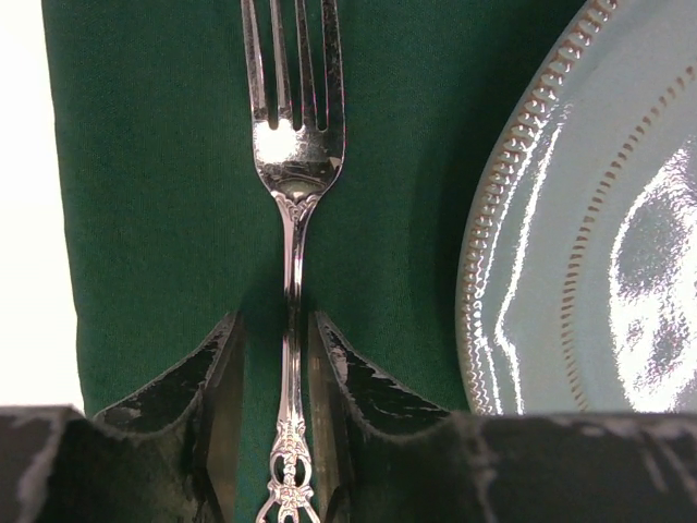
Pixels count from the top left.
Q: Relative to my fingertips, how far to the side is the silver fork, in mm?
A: 7 mm to the right
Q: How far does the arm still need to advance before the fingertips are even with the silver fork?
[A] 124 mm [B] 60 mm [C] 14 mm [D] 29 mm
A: [D] 29 mm
